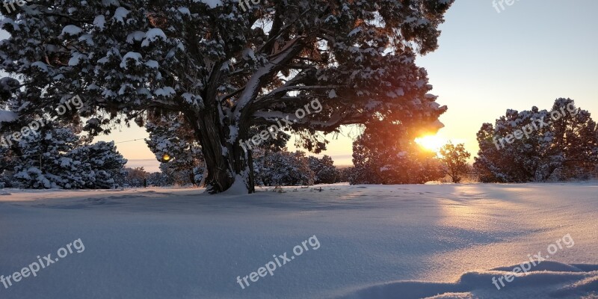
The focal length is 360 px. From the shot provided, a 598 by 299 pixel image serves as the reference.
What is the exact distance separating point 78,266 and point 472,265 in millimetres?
3021

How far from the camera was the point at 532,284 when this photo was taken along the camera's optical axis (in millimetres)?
2303

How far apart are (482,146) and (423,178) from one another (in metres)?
7.31

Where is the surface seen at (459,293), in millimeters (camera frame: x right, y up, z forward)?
(985, -884, 2236)

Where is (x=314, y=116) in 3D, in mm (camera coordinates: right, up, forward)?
(534, 1132, 12680)

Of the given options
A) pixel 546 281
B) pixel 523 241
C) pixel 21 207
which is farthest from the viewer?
pixel 21 207

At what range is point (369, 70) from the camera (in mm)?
9203

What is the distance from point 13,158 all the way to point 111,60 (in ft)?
105

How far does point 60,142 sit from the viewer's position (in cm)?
3291

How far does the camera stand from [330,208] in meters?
6.28

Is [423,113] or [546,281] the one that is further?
[423,113]

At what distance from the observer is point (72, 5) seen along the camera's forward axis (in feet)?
24.5

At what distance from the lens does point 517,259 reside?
9.43ft

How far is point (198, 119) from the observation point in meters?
11.2

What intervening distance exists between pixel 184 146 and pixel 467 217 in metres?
28.7

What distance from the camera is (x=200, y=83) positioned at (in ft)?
31.6

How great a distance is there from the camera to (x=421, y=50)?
10570 millimetres

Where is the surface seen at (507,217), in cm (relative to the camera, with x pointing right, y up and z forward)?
(282, -92, 493)

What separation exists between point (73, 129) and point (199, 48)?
1262 inches

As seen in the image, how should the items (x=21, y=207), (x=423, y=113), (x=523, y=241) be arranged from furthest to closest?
(x=423, y=113) → (x=21, y=207) → (x=523, y=241)

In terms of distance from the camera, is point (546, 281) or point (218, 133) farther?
point (218, 133)

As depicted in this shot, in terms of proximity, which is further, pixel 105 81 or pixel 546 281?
pixel 105 81

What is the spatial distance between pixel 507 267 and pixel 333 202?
198 inches
